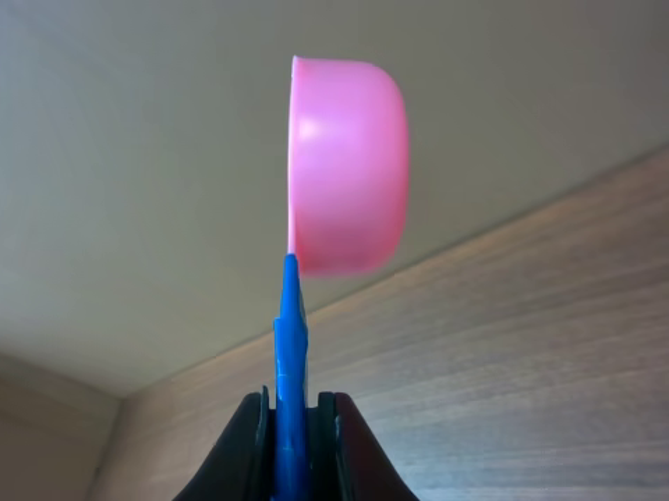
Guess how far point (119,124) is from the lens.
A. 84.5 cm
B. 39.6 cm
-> B
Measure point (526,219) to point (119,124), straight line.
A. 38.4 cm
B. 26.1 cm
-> A
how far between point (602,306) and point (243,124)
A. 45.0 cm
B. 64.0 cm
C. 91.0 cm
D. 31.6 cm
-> D
